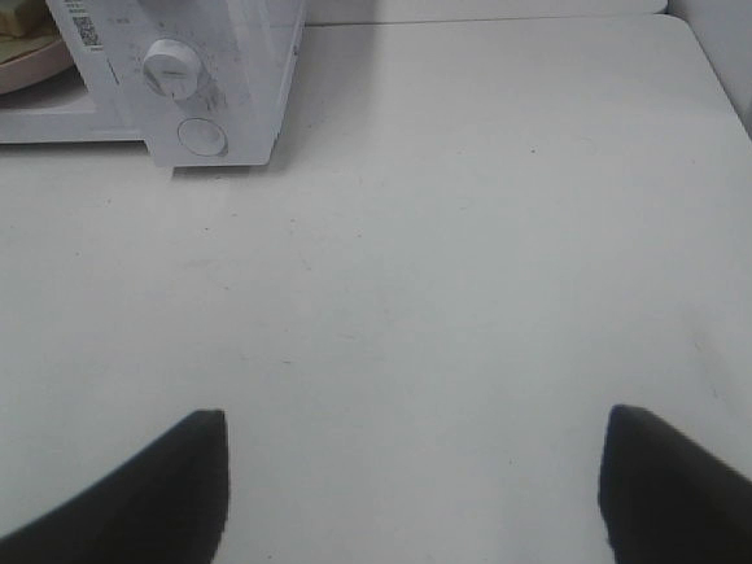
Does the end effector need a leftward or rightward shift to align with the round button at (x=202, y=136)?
Easy: left.

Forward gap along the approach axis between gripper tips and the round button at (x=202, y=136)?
About 16.1 inches.

